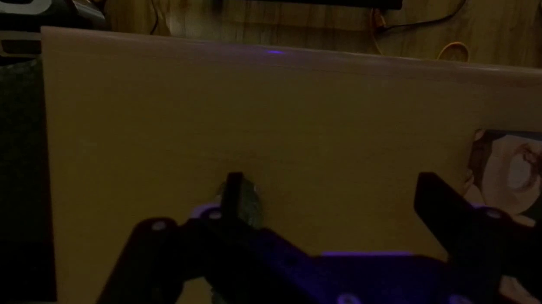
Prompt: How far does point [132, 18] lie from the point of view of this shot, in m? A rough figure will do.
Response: 1.11 m

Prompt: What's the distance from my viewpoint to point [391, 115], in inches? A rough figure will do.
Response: 16 in

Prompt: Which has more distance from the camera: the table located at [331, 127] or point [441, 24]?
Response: point [441, 24]

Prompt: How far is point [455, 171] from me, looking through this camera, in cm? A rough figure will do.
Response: 42 cm

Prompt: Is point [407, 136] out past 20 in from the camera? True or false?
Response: false

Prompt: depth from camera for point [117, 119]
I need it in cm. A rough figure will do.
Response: 40 cm

